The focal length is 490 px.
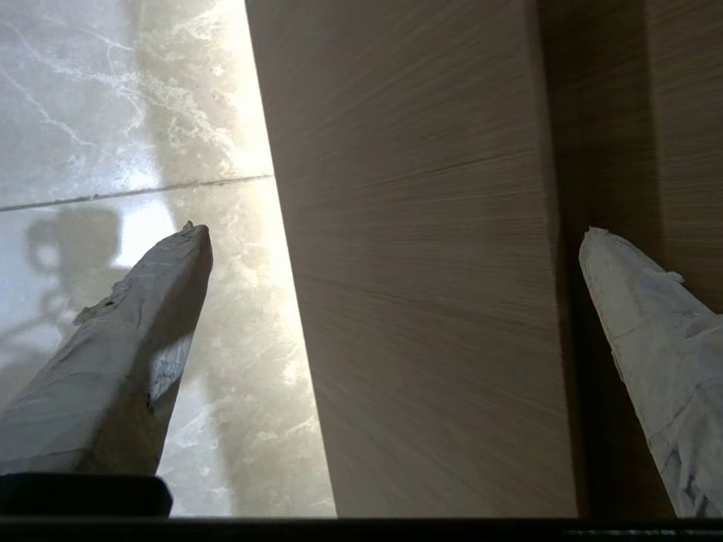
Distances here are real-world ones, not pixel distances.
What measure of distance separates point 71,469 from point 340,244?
22.7cm

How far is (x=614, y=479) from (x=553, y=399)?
0.029 metres

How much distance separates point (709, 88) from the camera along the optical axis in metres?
0.096

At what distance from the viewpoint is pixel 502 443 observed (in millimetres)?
184

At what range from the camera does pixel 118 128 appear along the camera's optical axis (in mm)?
518

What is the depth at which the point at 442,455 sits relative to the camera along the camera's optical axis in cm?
22.8

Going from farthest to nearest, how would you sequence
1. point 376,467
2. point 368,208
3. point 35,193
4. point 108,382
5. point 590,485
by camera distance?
1. point 35,193
2. point 376,467
3. point 368,208
4. point 590,485
5. point 108,382

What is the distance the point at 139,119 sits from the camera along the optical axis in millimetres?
527

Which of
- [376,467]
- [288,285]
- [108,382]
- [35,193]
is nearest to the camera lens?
[108,382]

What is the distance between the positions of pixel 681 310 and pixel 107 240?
54.6cm

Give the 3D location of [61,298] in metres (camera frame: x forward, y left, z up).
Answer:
(0.502, 0.315, -0.029)

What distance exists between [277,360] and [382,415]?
34.6 cm

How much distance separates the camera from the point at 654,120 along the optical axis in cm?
10.8

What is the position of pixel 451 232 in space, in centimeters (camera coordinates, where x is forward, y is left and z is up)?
(18.4, -3.4, 1.5)

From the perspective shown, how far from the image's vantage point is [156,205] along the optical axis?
0.538 meters

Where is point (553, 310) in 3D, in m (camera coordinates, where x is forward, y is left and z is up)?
(0.147, -0.058, -0.012)

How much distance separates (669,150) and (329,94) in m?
0.171

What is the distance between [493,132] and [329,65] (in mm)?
115

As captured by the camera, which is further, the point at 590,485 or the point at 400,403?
the point at 400,403

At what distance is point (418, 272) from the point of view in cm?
21.3

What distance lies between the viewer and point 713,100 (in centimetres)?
9.6

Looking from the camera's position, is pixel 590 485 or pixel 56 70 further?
pixel 56 70

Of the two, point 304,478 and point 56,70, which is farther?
point 304,478
